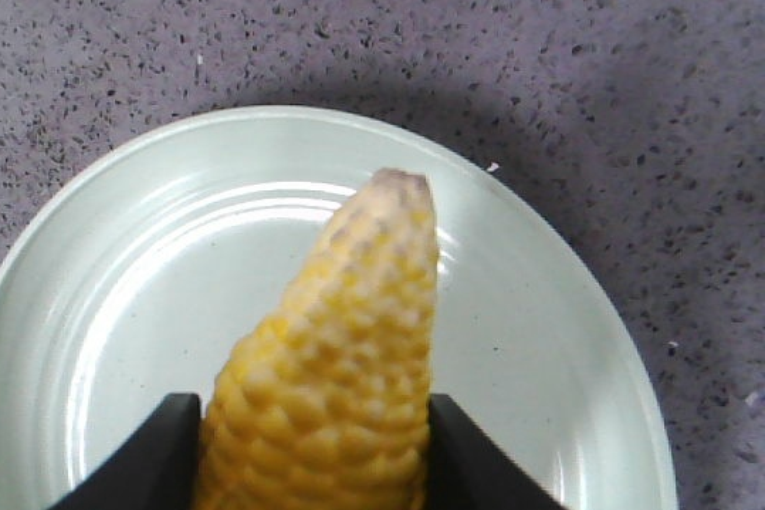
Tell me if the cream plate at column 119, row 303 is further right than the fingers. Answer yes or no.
no
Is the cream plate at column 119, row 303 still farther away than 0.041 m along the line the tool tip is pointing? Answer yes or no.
yes
